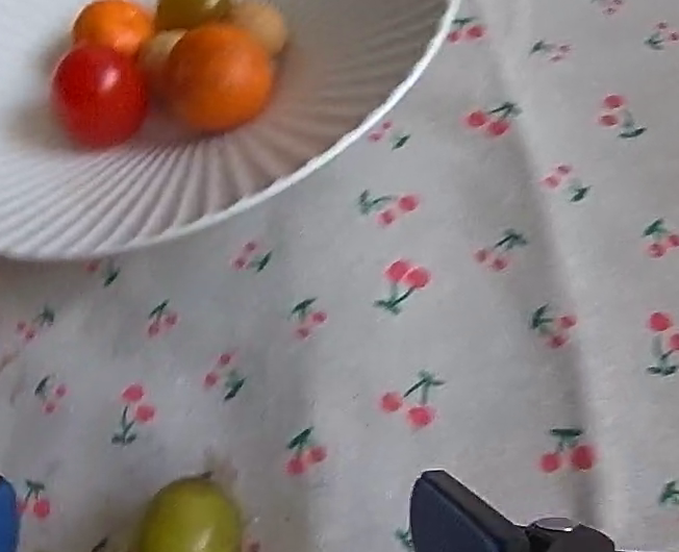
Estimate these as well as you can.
Query: Which is the far one, point (256, 190) or point (623, 96)? Use a full sentence.
Result: Given point (256, 190) and point (623, 96), the farther one from the lens is point (623, 96).
Query: Would you say point (463, 284) or point (642, 405) is farther from the camera? Use a full sentence.
Result: Depth comparison of point (463, 284) and point (642, 405): the farther is point (463, 284).
Query: Give the depth of point (429, 367) relative to the camera. [mm] Use a full sentence.
Result: From where the picture was taken, point (429, 367) is about 210 mm away.
Query: Give me the depth of point (329, 406). [mm] Use a full sentence.
Result: From the viewpoint of this photo, point (329, 406) is 209 mm away.
Query: What depth does the camera see point (587, 458) at? [mm] Use a full sentence.
Result: In camera coordinates, point (587, 458) has a depth of 186 mm.
